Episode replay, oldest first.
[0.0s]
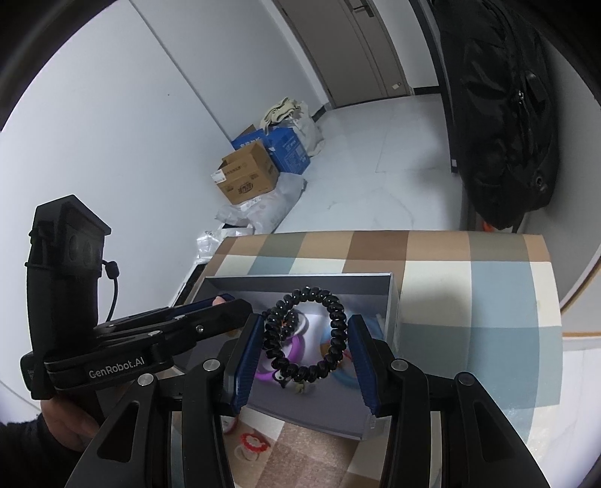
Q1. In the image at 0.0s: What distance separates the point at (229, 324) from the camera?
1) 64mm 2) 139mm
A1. 2) 139mm

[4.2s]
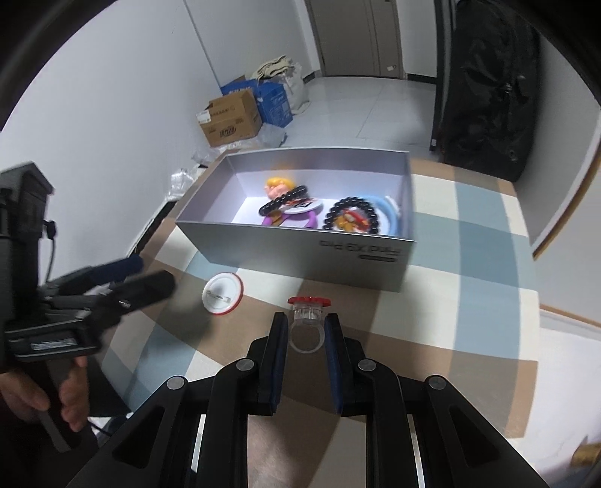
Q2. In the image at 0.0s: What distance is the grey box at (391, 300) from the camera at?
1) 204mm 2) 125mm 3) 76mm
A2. 2) 125mm

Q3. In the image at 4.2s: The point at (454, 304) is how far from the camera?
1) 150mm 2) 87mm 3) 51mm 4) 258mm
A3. 1) 150mm

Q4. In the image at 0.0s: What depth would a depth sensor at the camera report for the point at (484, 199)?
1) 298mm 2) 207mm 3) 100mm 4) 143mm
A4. 1) 298mm

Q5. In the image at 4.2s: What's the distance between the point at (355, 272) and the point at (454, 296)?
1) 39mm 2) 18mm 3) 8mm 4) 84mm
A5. 4) 84mm

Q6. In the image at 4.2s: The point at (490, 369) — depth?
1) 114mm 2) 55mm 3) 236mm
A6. 1) 114mm

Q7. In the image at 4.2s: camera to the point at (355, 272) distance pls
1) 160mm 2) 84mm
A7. 1) 160mm

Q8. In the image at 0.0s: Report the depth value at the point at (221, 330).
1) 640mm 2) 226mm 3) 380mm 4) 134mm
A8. 4) 134mm

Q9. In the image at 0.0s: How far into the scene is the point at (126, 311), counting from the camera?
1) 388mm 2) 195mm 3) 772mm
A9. 3) 772mm

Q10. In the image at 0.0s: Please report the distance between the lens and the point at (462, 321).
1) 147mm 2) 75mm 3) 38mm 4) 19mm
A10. 1) 147mm

